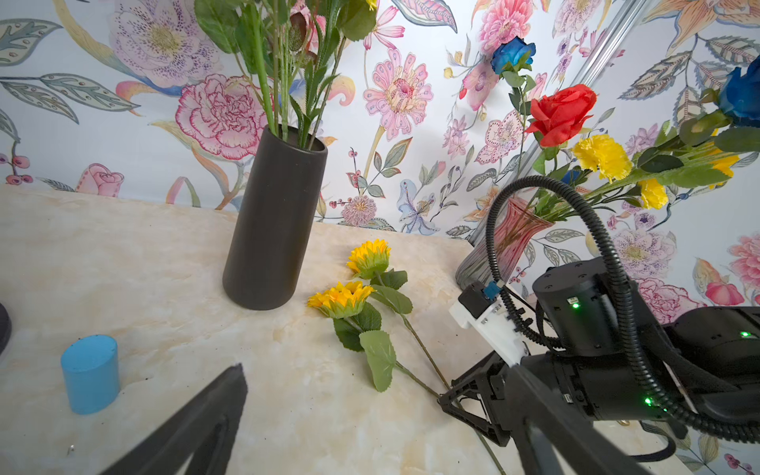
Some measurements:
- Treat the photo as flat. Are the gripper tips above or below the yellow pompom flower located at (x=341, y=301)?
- below
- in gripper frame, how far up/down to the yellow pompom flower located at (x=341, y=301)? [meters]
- down: 0.148 meters
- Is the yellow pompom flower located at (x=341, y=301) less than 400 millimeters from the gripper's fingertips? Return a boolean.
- true
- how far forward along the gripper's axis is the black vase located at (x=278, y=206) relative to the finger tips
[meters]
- ~0.203 meters
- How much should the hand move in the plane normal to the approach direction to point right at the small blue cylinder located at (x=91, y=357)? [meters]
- left: 0.215 meters, then down: 0.082 meters
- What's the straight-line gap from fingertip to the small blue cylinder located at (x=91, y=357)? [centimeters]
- ~24.2 centimeters
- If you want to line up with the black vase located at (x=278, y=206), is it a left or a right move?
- left
